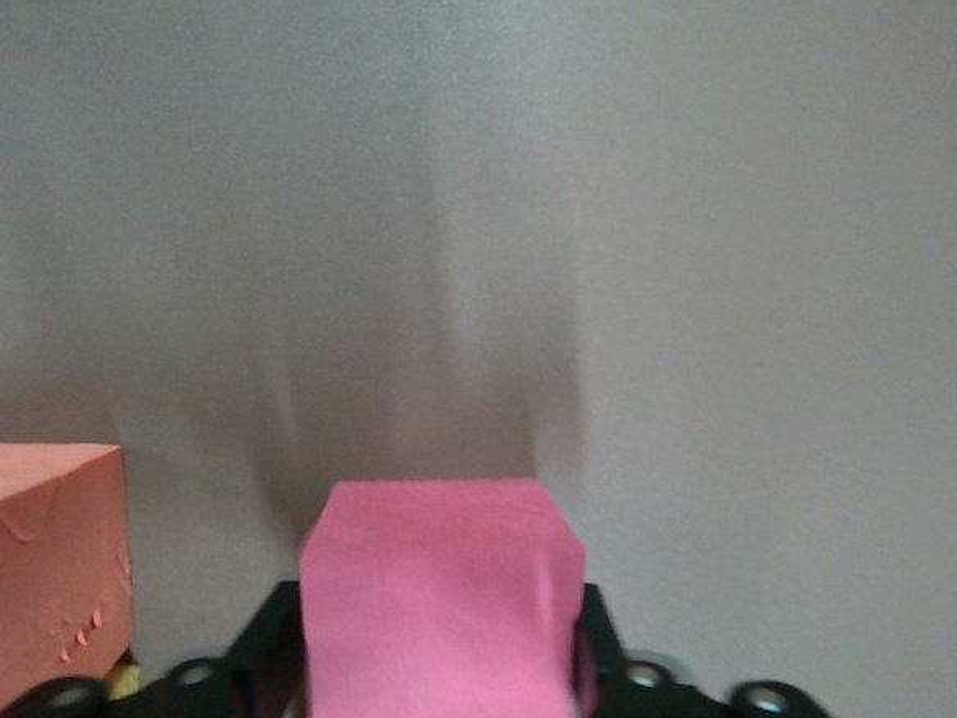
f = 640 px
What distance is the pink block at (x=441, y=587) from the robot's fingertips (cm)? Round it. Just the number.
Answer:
4
